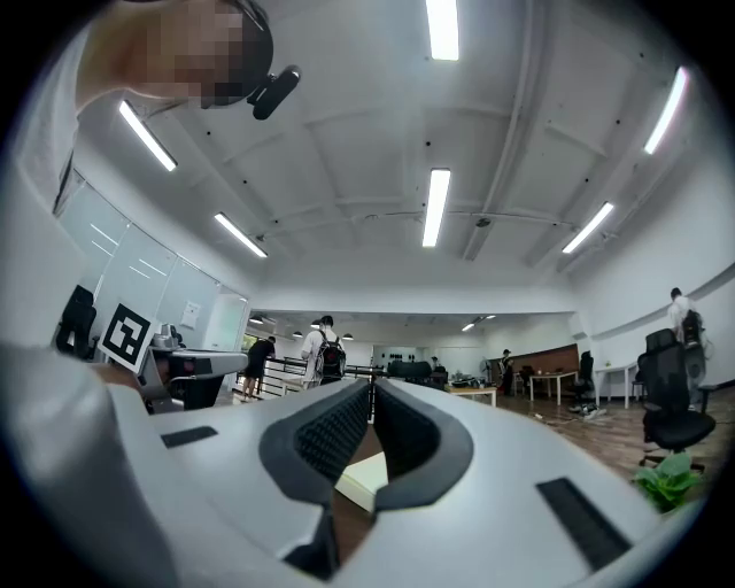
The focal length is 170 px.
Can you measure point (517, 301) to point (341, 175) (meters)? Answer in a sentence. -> The 3D distance between point (517, 301) and point (341, 175) comes to 4.028 meters.
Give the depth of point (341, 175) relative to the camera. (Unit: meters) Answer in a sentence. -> Measured from the camera, point (341, 175) is 2.438 meters away.
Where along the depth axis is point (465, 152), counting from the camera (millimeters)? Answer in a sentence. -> From the viewpoint of this photo, point (465, 152) is 1753 millimeters away.
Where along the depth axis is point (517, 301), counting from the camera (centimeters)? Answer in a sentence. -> From where the picture was taken, point (517, 301) is about 290.6 centimeters away.
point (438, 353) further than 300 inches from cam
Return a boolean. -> false
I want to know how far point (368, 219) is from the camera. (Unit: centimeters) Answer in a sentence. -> From where the picture was taken, point (368, 219) is about 224.8 centimeters away.
